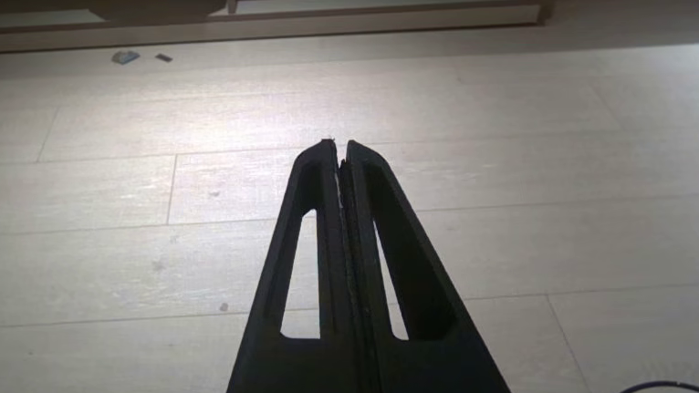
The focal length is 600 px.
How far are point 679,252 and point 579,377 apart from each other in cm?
33.0

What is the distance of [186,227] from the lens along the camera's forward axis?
103.2 centimetres

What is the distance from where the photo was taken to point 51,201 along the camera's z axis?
1062 mm

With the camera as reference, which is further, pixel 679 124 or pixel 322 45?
pixel 322 45

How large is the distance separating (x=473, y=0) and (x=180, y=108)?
0.784m

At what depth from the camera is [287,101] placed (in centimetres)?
131.1

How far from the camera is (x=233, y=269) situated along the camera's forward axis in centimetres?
97.0

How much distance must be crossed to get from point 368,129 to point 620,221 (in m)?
0.494

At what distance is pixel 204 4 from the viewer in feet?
4.884

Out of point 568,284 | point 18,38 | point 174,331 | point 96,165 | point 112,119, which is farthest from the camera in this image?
point 18,38

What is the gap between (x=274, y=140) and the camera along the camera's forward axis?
121.3cm

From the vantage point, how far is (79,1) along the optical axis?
147.4 centimetres

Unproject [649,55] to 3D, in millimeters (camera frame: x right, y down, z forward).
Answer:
(720, -344, 1507)

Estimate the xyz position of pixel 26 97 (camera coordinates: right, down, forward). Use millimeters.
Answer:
(-743, -230, 1292)

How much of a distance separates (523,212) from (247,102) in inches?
24.41

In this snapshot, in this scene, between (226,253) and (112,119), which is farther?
(112,119)

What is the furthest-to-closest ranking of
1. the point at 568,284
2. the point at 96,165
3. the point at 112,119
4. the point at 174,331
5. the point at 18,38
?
1. the point at 18,38
2. the point at 112,119
3. the point at 96,165
4. the point at 568,284
5. the point at 174,331

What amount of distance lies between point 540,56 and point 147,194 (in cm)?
98.9

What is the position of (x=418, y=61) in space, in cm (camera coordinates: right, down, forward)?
(16.3, -32.7, 145.0)

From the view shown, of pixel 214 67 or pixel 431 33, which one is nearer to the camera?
pixel 214 67

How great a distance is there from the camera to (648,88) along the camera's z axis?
139.4 centimetres

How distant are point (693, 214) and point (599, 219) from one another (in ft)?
0.551

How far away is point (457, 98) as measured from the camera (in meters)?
1.346
